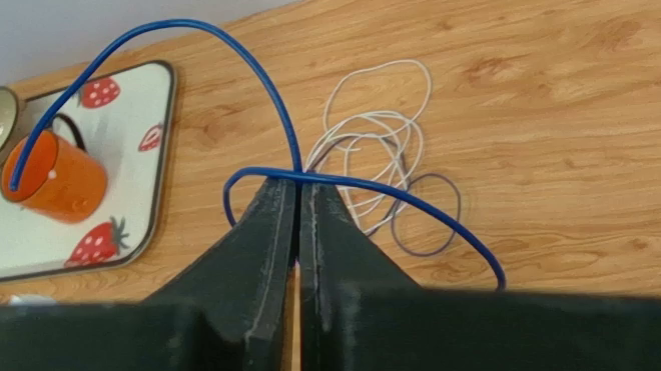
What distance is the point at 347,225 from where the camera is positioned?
111 millimetres

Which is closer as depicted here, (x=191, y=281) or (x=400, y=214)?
(x=191, y=281)

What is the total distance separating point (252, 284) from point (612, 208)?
49.3 cm

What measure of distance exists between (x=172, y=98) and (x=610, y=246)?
499 mm

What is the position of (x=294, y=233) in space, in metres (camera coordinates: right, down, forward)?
(-0.006, 0.008, 0.108)

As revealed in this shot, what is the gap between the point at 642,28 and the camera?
565 mm

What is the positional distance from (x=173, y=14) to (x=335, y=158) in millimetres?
305

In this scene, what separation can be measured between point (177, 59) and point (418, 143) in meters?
0.36

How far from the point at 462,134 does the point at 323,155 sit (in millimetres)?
140

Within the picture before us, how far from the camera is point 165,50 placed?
0.82 metres

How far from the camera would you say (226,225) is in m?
0.67

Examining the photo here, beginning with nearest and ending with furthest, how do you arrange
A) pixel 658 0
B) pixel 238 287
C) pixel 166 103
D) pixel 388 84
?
pixel 238 287 → pixel 658 0 → pixel 388 84 → pixel 166 103

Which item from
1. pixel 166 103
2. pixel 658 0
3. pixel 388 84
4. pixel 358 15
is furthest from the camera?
pixel 166 103

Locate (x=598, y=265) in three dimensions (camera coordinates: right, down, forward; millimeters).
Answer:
(203, 59, 510)

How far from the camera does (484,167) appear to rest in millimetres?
578

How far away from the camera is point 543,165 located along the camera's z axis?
0.56 metres

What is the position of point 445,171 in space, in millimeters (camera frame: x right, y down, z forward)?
(103, -14, 593)

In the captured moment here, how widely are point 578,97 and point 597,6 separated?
3.83 inches

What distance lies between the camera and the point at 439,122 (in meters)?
0.61

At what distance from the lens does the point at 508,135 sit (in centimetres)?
58.1

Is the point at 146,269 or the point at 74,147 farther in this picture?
the point at 74,147

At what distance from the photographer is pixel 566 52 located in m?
0.59
